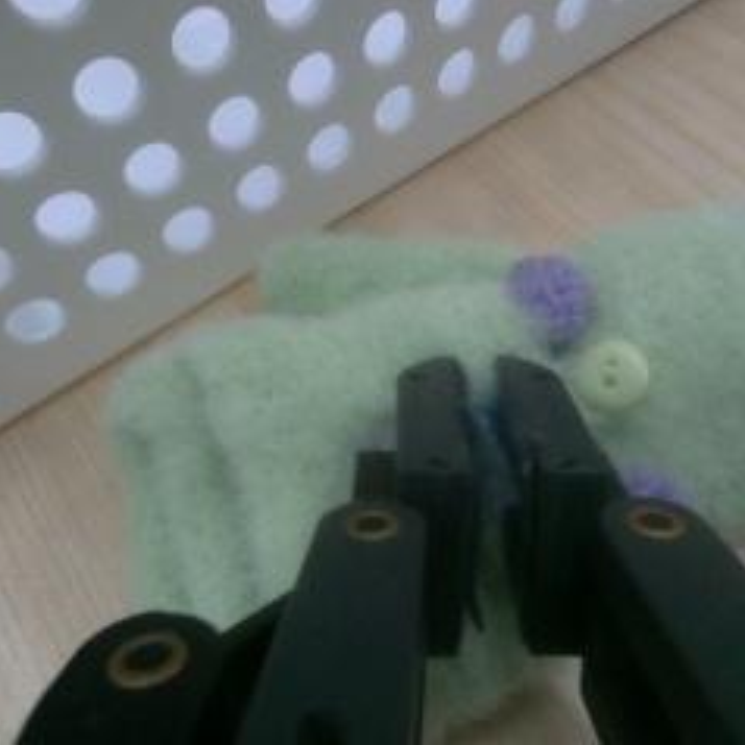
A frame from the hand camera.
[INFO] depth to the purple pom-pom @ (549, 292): 10 cm
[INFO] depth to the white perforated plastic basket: 9 cm
